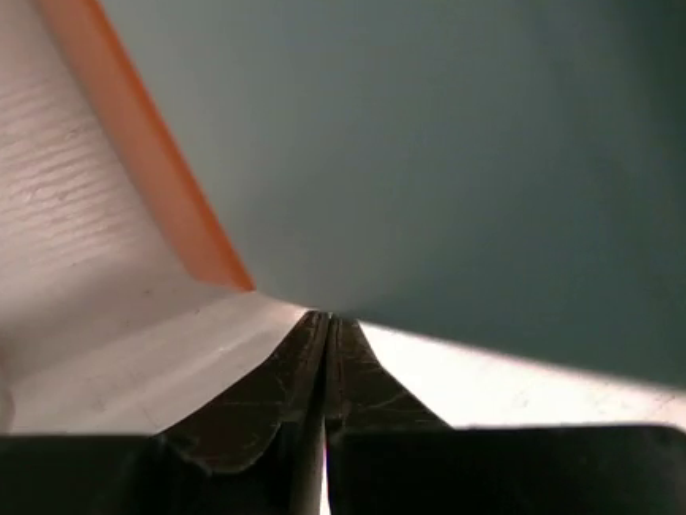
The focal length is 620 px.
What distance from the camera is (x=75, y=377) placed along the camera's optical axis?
147mm

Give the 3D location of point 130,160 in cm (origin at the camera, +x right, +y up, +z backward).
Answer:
(-5.0, 2.3, -14.6)

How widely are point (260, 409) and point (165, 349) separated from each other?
74mm

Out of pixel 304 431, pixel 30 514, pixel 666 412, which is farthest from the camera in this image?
pixel 666 412

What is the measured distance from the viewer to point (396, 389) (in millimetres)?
95

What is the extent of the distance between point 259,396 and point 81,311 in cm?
7.5

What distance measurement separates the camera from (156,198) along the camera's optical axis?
0.482 ft

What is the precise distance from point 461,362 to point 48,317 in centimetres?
11.2

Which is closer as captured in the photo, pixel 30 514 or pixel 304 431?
pixel 30 514

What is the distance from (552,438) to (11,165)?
14.3cm

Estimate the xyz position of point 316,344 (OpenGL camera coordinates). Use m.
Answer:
(-0.005, -0.017, -0.119)

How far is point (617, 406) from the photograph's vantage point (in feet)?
0.66

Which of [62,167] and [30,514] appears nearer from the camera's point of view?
[30,514]

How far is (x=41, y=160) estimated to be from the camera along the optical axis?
0.475ft

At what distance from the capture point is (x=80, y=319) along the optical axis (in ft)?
0.48

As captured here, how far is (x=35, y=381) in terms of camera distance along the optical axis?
144 mm

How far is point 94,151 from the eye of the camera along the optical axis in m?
0.15
